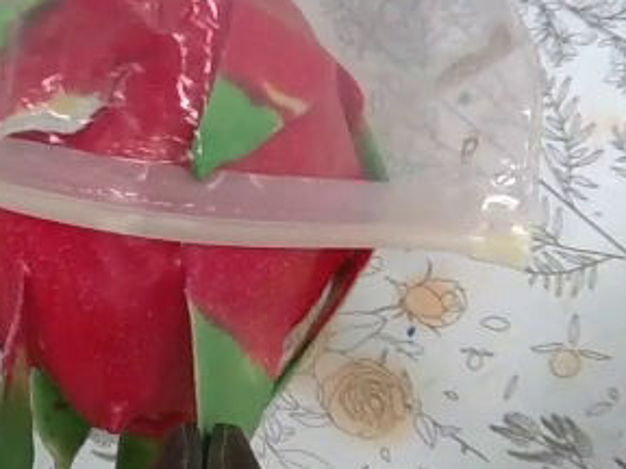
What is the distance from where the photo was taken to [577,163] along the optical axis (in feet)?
0.92

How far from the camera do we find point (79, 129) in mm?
148

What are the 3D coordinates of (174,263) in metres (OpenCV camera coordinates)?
(-0.024, 0.005, 0.149)

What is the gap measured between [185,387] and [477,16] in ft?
0.56

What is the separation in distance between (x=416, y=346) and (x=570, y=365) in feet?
0.16

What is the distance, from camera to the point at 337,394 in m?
0.29

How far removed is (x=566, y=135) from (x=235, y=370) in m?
0.17

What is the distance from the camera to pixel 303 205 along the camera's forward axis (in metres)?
0.15

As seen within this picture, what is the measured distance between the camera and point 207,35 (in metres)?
0.15

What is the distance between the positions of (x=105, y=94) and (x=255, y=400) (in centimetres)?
6.1

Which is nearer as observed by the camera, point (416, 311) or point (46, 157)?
point (46, 157)

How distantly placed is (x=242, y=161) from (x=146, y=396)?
4.6cm

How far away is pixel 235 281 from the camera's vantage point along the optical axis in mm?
151

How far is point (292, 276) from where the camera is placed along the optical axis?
0.524 feet

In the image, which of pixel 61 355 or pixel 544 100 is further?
pixel 544 100

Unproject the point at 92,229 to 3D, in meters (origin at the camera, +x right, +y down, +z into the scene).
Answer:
(-0.038, -0.001, 0.146)

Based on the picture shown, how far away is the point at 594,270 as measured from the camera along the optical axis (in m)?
0.28

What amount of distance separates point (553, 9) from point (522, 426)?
13.1 centimetres

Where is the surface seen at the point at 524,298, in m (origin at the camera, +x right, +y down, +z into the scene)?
(0.067, 0.021, 0.282)

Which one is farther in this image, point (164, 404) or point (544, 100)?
point (544, 100)

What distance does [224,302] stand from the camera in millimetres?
150
